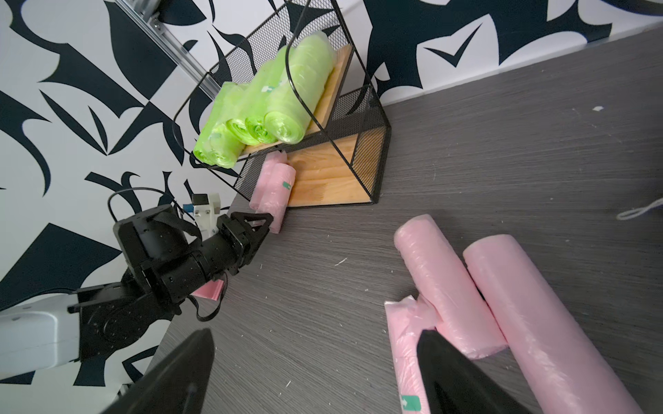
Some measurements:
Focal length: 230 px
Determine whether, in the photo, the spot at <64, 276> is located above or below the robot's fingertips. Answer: above
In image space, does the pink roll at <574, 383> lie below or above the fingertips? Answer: below
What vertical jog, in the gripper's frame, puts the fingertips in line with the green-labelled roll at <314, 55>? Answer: up by 11.9 cm
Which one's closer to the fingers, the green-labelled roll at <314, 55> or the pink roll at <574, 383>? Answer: pink roll
